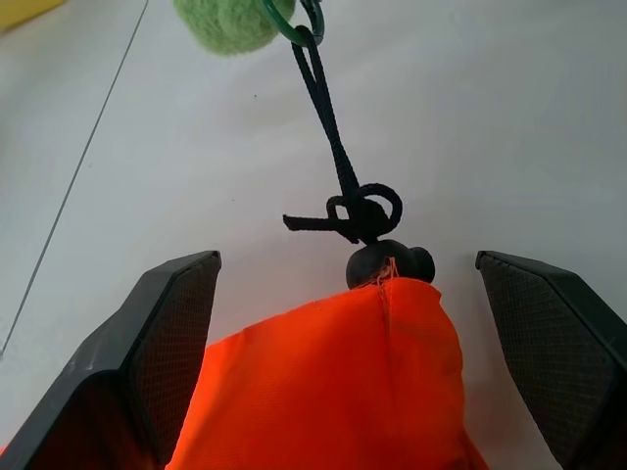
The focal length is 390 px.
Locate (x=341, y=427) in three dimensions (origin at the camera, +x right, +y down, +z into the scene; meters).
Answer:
(0.005, 0.038, 0.076)

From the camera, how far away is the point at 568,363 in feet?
0.221

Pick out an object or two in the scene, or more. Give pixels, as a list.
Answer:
- thin dark cord [342,162]
- black cord stopper [386,261]

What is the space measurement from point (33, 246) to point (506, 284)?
234 millimetres

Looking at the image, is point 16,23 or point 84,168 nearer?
point 84,168

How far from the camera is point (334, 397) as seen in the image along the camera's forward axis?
78mm

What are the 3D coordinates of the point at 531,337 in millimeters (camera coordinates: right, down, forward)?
(45, 21, 79)

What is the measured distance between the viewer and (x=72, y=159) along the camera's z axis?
0.775ft

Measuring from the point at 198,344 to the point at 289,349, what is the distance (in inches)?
0.81

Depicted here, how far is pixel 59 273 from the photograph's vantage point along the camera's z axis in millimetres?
191

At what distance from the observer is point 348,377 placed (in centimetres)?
7.9

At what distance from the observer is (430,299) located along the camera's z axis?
0.278ft

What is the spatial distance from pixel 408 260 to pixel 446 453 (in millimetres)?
42

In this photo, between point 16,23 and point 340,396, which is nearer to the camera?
point 340,396

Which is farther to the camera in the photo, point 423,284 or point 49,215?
point 49,215

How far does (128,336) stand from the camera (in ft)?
0.200

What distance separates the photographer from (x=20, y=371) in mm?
170

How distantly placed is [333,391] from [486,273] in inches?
2.02
